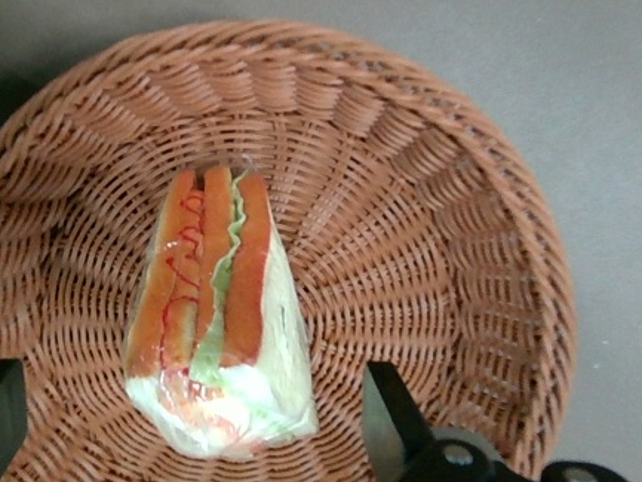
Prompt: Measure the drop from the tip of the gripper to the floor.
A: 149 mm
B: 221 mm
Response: A

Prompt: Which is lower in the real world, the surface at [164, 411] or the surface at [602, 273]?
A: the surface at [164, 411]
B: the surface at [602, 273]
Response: B

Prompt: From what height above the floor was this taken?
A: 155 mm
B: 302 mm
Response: B

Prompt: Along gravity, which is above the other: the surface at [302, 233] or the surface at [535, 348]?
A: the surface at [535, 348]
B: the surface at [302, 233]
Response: A

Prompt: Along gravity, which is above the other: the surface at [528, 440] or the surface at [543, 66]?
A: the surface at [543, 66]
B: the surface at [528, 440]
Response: B

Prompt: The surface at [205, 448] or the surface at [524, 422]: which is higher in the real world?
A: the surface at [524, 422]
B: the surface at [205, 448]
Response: B

